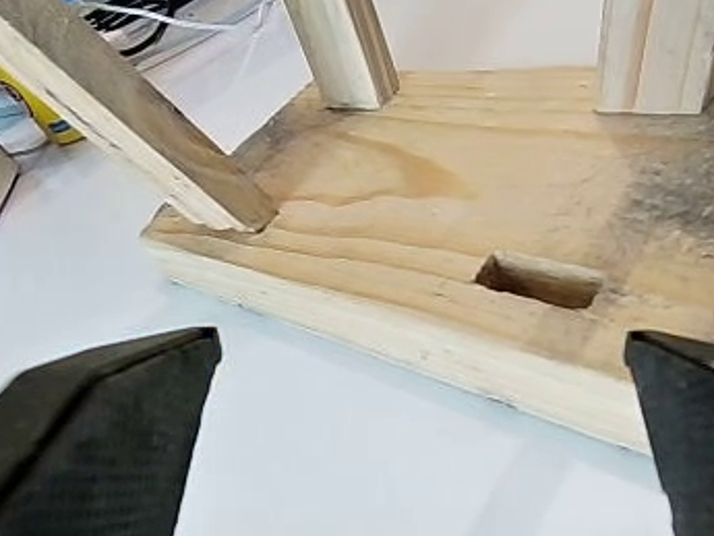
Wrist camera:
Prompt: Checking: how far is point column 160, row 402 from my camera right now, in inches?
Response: 3.2 in.

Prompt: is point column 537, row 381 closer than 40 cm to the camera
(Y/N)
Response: Y.

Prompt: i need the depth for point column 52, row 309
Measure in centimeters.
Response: 32.2 cm.

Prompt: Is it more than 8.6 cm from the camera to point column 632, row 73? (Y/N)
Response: Y.

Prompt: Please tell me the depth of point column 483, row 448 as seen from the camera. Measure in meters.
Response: 0.160 m.

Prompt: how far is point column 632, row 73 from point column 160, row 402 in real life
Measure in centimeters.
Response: 17.7 cm.

